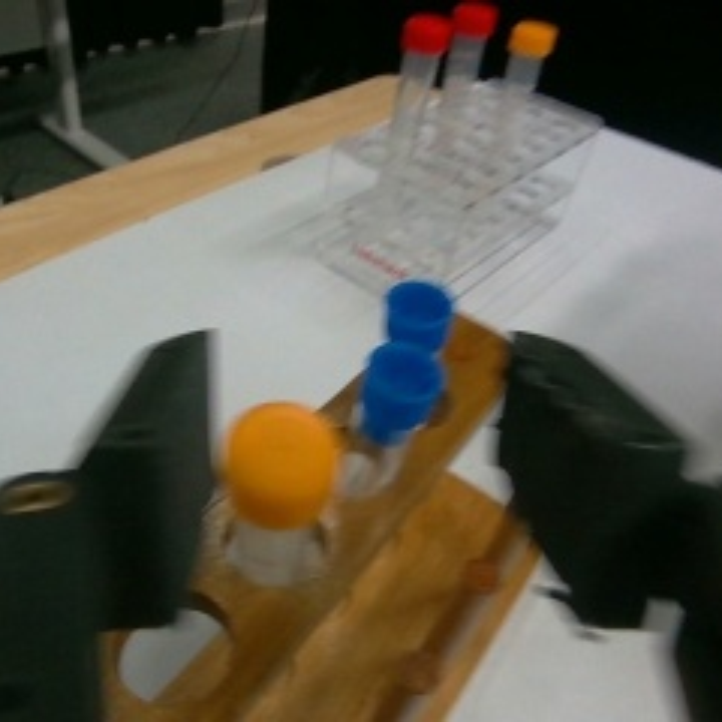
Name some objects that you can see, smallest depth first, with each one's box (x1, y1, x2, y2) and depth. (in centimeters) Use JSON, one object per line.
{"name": "orange capped tube", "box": [223, 403, 340, 587], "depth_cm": 10.9}
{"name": "wooden test tube rack", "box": [102, 319, 538, 722], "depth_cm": 22.0}
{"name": "clear plastic tube rack", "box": [289, 63, 602, 295], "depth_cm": 31.7}
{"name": "orange capped tube", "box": [505, 18, 560, 90], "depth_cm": 34.1}

